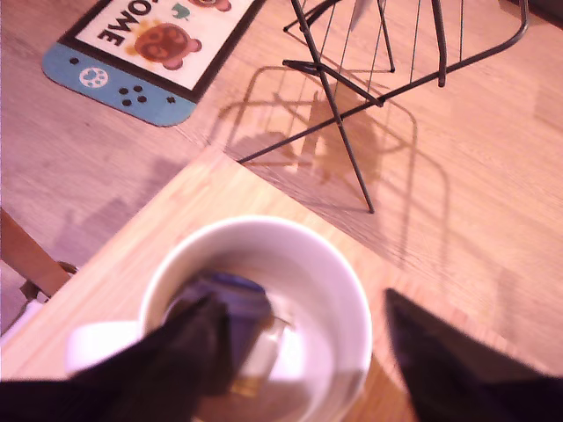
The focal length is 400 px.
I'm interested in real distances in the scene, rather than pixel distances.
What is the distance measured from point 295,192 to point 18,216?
2.223ft

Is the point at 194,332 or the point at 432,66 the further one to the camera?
the point at 432,66

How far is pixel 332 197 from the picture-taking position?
1126 millimetres

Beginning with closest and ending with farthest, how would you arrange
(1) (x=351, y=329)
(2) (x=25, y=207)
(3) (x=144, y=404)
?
1. (3) (x=144, y=404)
2. (1) (x=351, y=329)
3. (2) (x=25, y=207)

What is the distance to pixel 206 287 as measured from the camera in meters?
0.163

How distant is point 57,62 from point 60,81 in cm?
6.7

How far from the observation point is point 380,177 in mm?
1198

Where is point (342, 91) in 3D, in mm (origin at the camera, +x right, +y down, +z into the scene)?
(192, -403, 1307)

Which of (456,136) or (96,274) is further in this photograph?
(456,136)

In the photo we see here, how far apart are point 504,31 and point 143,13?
1432 millimetres

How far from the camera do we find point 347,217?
1.109 meters

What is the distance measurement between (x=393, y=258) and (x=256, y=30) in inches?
34.77

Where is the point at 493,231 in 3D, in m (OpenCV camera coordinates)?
(0.627, 0.052, 1.194)

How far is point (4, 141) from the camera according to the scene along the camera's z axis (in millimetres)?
1001

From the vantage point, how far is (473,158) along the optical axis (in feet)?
4.303

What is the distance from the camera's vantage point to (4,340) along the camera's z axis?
18.9 centimetres

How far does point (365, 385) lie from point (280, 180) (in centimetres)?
92.1

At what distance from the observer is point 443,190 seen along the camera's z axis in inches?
48.32

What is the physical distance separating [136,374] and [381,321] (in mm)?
174

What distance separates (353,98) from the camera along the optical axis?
130.4 centimetres

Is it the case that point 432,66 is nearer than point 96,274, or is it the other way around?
point 96,274

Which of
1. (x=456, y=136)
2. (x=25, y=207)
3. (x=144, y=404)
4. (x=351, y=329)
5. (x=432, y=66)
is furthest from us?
(x=432, y=66)

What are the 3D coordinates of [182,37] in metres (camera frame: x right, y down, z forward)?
(-0.322, -0.561, 1.263)
